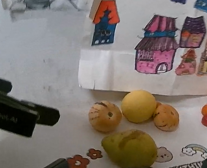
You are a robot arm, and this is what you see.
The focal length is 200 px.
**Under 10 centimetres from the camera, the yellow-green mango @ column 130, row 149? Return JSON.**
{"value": false}

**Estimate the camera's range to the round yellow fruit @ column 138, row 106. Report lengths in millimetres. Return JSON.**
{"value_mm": 342}

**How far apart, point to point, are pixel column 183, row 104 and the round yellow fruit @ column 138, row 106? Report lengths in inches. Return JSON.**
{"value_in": 5.9}

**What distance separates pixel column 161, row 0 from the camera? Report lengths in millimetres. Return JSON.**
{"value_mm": 321}

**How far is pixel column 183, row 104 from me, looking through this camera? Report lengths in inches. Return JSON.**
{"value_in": 17.1}

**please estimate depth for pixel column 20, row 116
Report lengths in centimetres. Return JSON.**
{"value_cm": 15.1}

